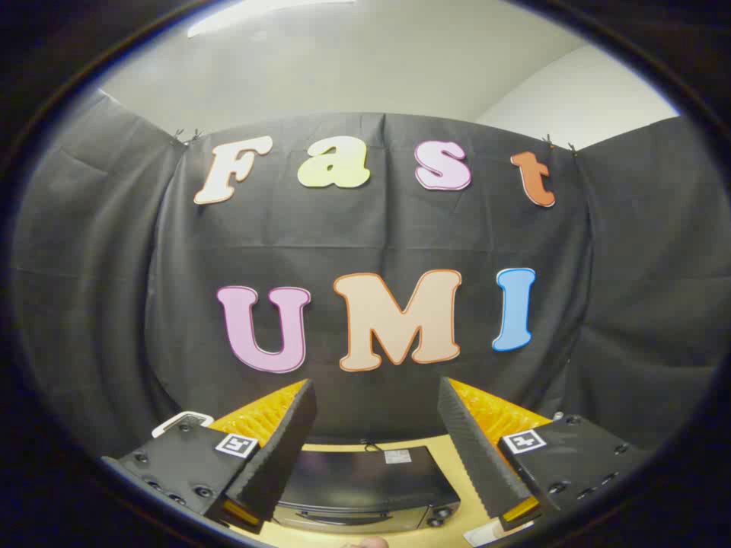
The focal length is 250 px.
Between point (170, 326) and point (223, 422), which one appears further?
point (170, 326)

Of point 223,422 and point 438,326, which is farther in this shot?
point 438,326

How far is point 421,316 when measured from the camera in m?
0.68

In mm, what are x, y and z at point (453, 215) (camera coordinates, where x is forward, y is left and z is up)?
(742, -277, 219)

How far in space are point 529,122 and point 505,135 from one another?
2.209 ft

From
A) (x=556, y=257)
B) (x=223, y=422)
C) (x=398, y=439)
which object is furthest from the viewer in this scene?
(x=556, y=257)

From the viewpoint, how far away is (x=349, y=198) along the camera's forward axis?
0.74 m

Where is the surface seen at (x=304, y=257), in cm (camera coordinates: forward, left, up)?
(70.5, 17.5, 5.5)

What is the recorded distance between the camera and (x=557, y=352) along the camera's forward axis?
71.5 cm

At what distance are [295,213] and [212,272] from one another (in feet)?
1.12

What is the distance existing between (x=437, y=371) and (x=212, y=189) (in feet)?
3.44

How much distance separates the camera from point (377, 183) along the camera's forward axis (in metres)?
0.75

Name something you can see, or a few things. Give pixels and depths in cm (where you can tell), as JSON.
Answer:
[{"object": "tabletop", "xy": [456, 464], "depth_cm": 47.5}, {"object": "toaster oven", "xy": [365, 487]}]

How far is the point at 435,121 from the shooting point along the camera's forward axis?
31.93 inches

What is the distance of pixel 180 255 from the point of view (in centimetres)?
70.1

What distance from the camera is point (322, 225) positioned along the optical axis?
2.371 feet

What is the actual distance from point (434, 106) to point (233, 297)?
2.37m

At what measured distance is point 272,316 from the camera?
68.4cm
